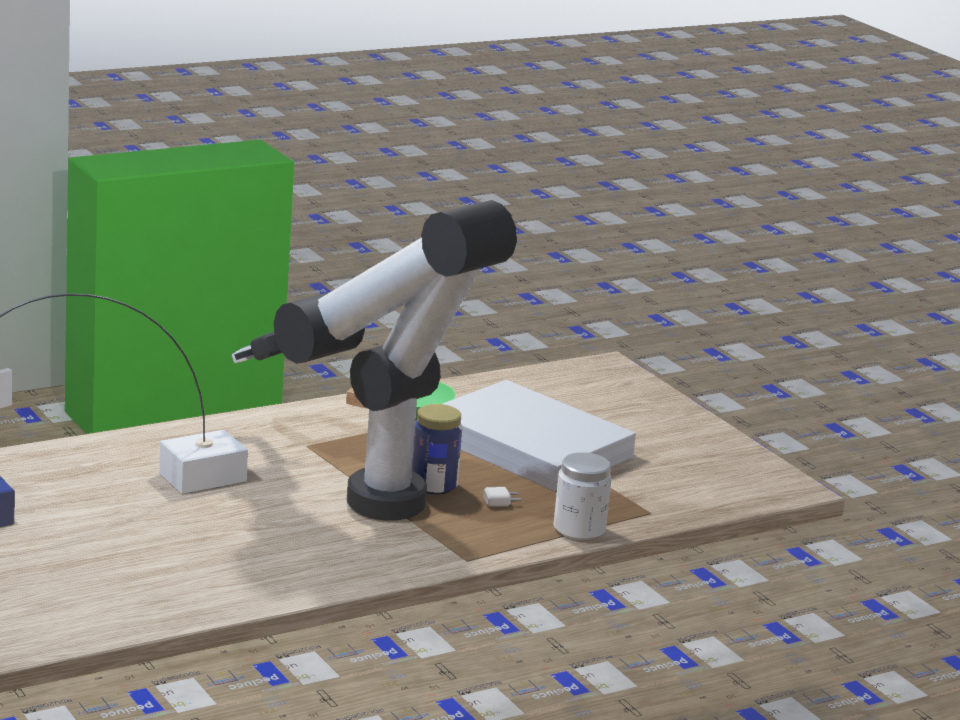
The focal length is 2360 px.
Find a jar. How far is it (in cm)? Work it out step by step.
Position in the image: (583, 496)
Edge pixels: (578, 539), (587, 453)
Apparent size = sqrt((587 - 578)**2 + (539 - 453)**2) = 86 px
Physical size ~ 11.8 cm
Distance = focal length * physical size / apparent size = 2360 * 11.8 / 86 = 323.8 cm
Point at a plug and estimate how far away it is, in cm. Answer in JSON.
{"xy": [498, 496], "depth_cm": 327.5}
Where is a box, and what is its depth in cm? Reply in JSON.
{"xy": [534, 432], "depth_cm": 343.0}
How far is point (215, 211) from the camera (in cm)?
508.4
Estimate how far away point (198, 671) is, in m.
4.269
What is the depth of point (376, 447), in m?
3.202
